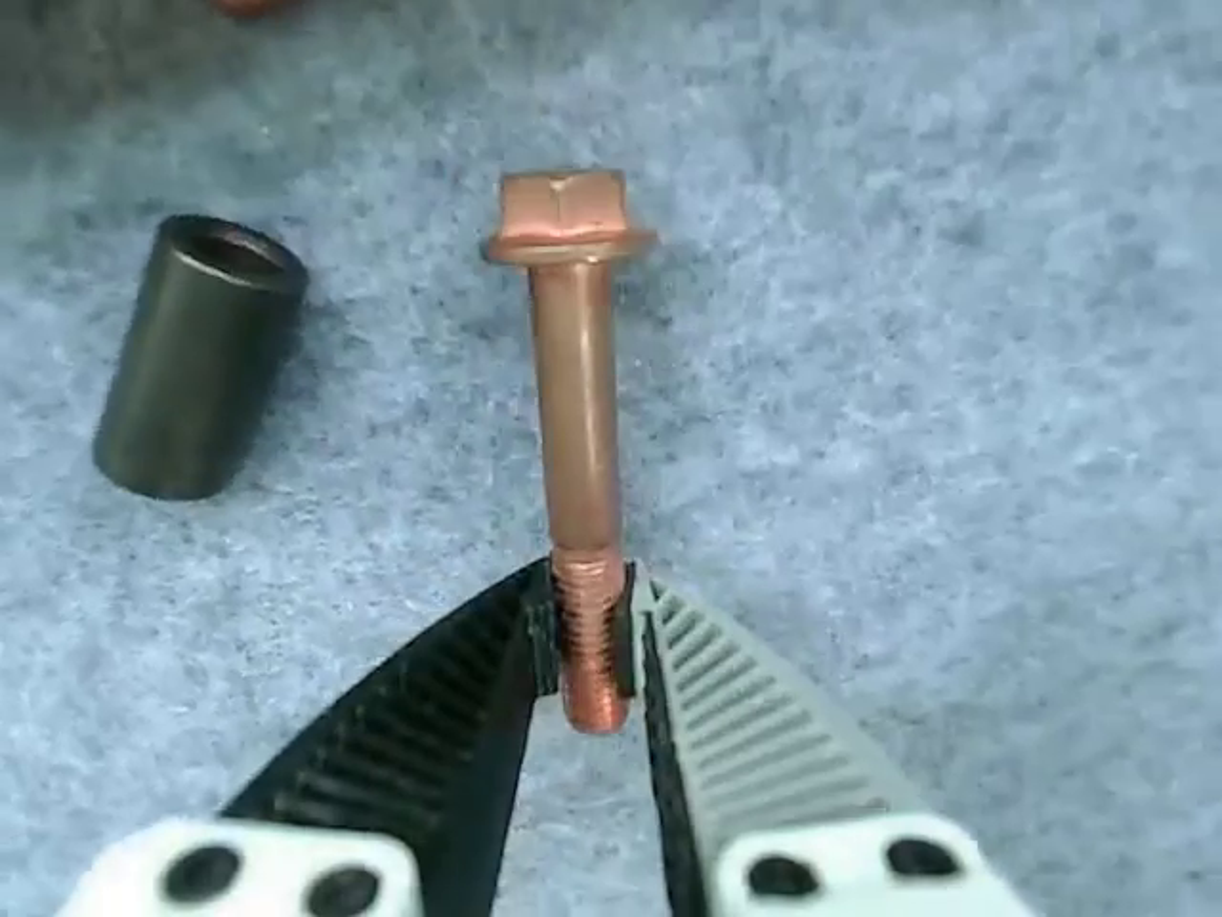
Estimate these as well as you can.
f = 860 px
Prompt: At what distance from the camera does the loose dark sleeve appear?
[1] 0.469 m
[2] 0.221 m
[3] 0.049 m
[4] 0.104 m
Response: 4

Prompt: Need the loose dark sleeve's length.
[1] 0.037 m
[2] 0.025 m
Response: 1

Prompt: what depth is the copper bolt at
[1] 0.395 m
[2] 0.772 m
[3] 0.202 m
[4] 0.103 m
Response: 4

